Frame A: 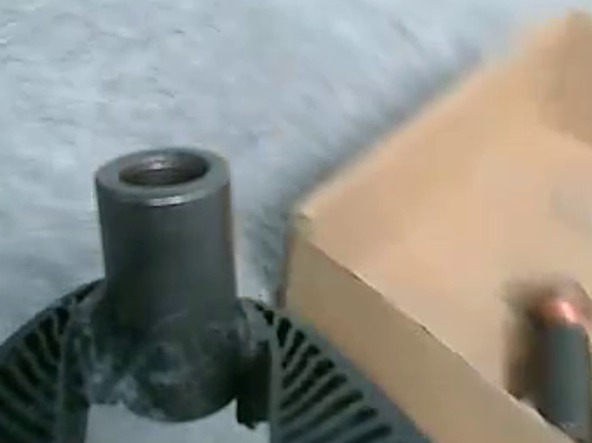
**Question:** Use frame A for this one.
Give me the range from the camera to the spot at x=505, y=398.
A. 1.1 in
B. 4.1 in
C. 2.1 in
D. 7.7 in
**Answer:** D. 7.7 in

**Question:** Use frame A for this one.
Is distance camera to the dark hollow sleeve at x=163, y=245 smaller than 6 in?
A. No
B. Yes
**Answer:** B. Yes

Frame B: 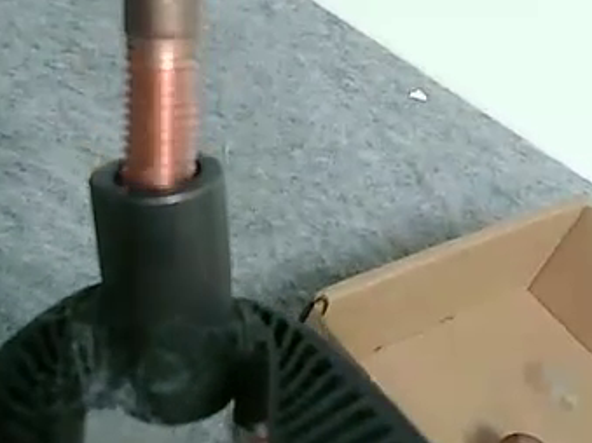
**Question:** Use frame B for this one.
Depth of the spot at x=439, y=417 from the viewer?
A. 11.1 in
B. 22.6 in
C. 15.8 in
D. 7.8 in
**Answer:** A. 11.1 in

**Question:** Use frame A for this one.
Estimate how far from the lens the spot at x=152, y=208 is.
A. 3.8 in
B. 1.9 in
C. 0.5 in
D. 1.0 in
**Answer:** A. 3.8 in

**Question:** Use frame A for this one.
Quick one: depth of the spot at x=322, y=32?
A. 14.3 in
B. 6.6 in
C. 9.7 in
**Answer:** A. 14.3 in

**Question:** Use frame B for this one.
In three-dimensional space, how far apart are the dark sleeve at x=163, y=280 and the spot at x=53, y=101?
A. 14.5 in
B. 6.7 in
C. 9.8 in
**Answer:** C. 9.8 in

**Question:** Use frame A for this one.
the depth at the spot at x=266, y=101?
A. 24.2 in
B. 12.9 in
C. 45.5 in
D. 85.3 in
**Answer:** B. 12.9 in

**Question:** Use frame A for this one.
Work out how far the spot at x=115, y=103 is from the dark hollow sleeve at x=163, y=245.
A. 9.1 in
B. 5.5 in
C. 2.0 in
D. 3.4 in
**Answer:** A. 9.1 in

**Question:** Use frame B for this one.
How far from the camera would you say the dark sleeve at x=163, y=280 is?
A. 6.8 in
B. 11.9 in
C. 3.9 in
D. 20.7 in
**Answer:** C. 3.9 in

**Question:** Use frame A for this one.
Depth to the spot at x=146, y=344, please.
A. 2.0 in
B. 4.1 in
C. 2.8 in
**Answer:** B. 4.1 in

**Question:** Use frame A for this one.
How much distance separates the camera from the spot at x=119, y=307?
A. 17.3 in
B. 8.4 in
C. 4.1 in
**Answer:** C. 4.1 in

